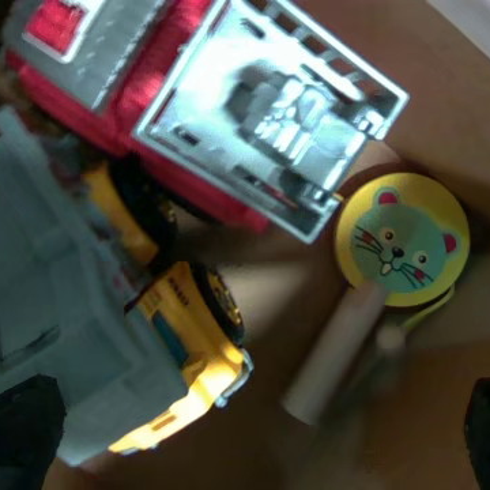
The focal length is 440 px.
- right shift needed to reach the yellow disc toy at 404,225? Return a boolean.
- true
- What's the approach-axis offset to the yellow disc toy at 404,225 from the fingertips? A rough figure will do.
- around 0.08 m
